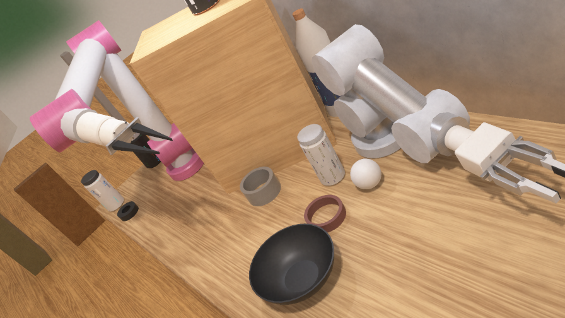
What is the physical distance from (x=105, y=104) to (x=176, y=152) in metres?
1.490

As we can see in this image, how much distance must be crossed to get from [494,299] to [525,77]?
52.6 cm

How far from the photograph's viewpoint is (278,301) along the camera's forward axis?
0.851 meters

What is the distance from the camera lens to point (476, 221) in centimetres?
85.7

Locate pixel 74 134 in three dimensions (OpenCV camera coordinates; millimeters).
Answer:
(-432, -52, 955)

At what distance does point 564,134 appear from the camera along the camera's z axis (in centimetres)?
91.1

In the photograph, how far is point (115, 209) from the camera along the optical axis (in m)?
1.473

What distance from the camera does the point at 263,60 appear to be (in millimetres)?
1054

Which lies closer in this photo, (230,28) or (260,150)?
(230,28)

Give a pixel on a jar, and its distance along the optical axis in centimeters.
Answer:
(321,154), 104.4 centimeters

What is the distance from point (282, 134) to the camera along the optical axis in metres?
1.177

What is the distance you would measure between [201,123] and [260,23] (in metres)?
0.290

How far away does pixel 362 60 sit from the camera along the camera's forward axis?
38.44 inches

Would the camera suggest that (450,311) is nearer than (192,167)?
Yes

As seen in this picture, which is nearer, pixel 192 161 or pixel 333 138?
pixel 333 138

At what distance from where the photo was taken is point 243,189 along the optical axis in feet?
3.842

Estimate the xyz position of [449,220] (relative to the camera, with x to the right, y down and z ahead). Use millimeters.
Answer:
(320, 118, 885)

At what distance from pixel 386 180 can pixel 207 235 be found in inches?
18.68

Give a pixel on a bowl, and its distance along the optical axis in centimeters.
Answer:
[292,264], 97.5 centimeters
